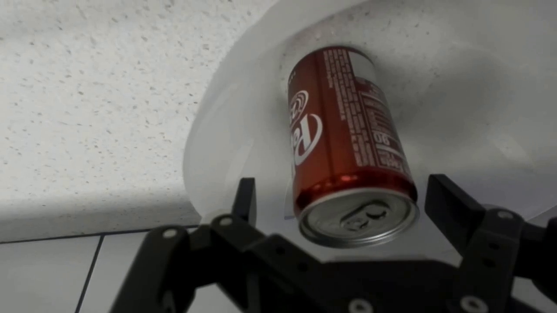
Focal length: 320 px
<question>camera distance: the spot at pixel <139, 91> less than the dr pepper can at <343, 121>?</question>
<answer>no</answer>
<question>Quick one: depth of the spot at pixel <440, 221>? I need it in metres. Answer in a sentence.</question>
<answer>The z-distance from the camera to the spot at pixel <440, 221> is 0.144m.</answer>
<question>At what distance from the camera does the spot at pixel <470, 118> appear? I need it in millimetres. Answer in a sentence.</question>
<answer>The range from the camera to the spot at pixel <470, 118> is 229mm.</answer>
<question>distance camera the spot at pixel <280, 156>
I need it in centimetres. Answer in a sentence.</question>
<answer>The range from the camera to the spot at pixel <280, 156> is 24.2cm.</answer>
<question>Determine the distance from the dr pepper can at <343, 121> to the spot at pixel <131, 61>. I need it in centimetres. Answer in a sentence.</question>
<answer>The direct distance between the dr pepper can at <343, 121> and the spot at pixel <131, 61> works out to 13.8cm.</answer>
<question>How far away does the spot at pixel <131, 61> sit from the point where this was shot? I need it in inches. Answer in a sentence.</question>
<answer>Seen from the camera, the spot at pixel <131, 61> lies at a depth of 7.8in.</answer>
